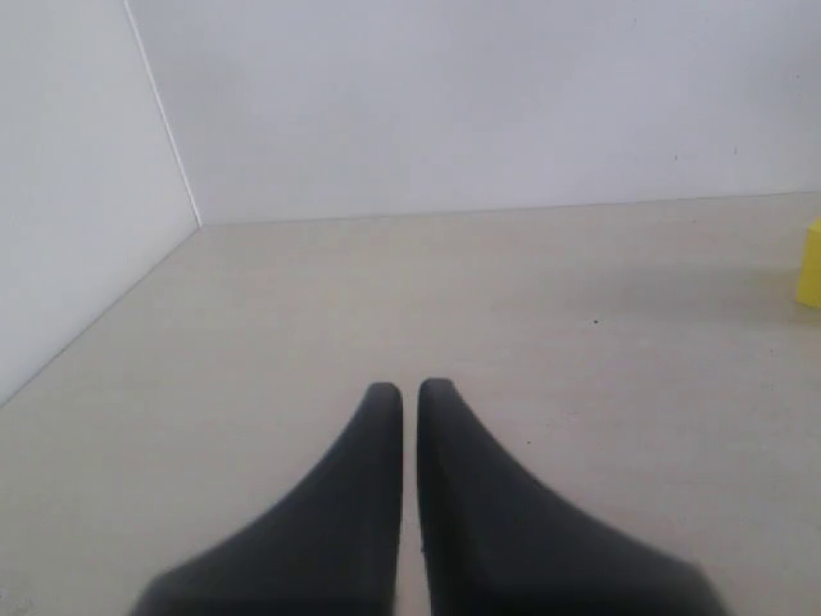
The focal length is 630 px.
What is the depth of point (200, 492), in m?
0.39
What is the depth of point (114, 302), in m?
0.64
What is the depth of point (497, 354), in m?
0.47
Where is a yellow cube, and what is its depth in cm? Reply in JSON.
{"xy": [808, 263], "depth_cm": 45.7}
